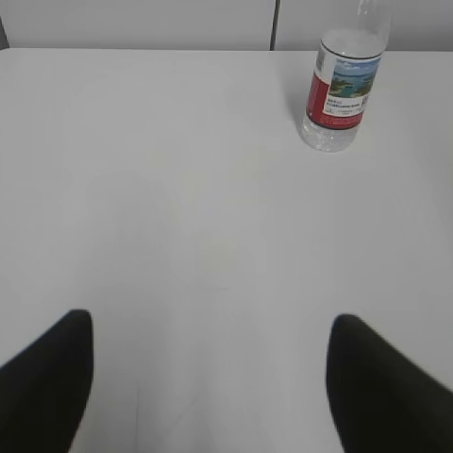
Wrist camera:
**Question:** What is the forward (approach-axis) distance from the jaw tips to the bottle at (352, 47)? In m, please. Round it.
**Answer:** About 0.40 meters.

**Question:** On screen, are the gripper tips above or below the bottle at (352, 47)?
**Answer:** The gripper tips appear below the bottle at (352, 47) in the image.

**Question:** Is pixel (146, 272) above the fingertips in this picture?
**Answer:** Yes.

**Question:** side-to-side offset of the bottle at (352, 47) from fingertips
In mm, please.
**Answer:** About 139 millimeters right.

